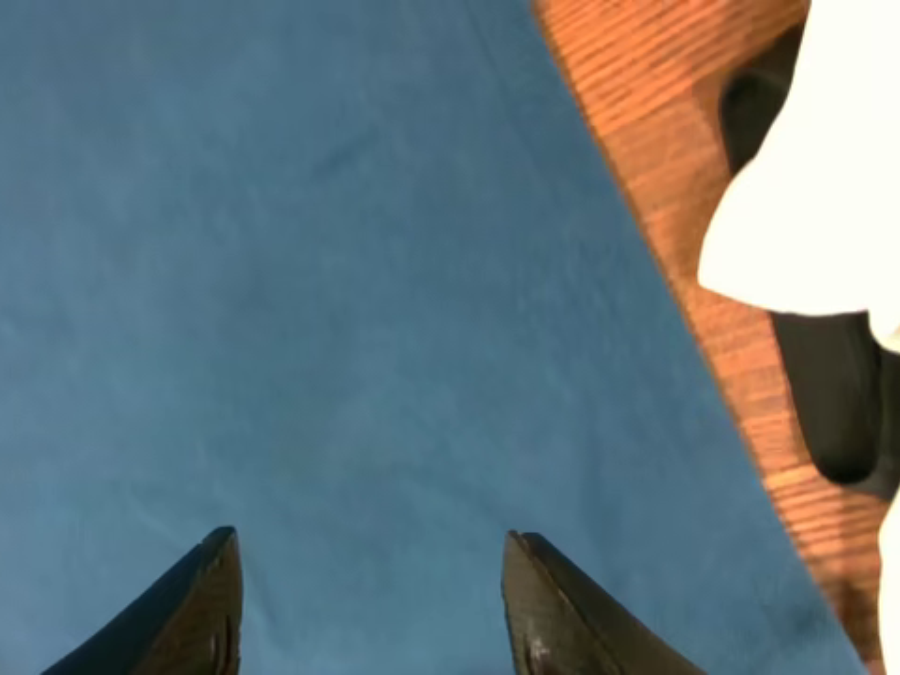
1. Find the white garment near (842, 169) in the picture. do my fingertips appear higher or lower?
The fingertips are lower in the picture.
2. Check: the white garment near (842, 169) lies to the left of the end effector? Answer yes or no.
no
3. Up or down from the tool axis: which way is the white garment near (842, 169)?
It's up.
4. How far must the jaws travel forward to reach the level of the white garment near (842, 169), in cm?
8.6 centimeters or so.
